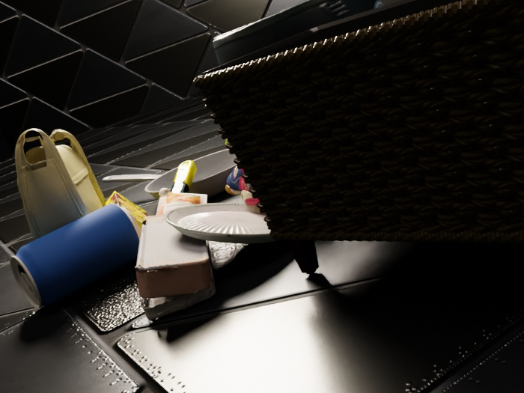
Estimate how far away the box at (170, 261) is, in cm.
75.7
